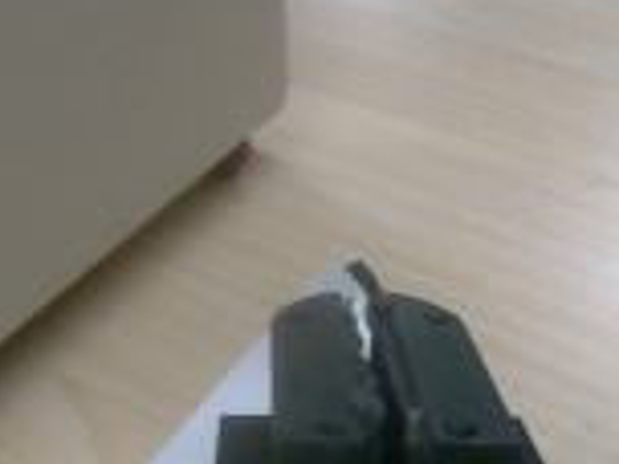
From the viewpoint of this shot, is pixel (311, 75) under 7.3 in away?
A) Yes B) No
B
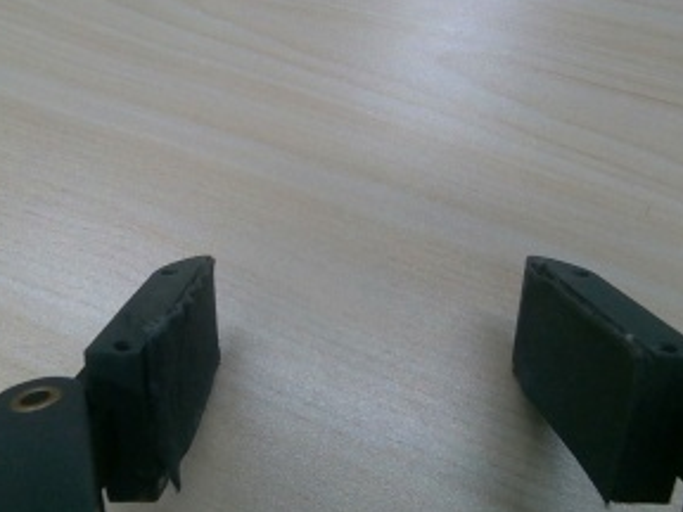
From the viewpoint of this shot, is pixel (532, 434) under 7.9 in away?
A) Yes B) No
A
